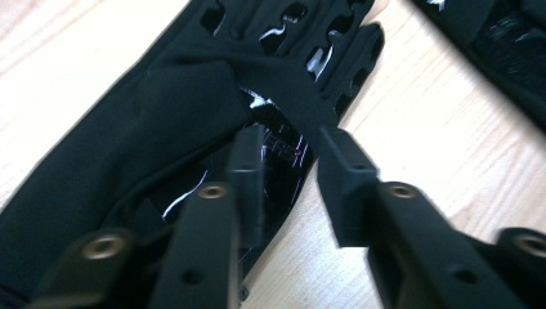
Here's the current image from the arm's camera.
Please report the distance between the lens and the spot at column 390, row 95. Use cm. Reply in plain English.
The distance from the camera to the spot at column 390, row 95 is 15.3 cm.
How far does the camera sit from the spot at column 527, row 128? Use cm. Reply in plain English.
From the lens, the spot at column 527, row 128 is about 15.8 cm away.
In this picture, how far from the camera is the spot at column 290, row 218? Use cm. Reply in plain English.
The spot at column 290, row 218 is at a depth of 13.1 cm.
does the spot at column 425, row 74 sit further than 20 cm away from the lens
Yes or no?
No.
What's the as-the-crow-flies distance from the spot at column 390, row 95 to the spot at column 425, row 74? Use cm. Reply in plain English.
Taking depth into account, the spot at column 390, row 95 and the spot at column 425, row 74 are 2.7 cm apart.
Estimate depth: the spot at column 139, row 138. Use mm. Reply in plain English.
The distance between the lens and the spot at column 139, row 138 is 110 mm.
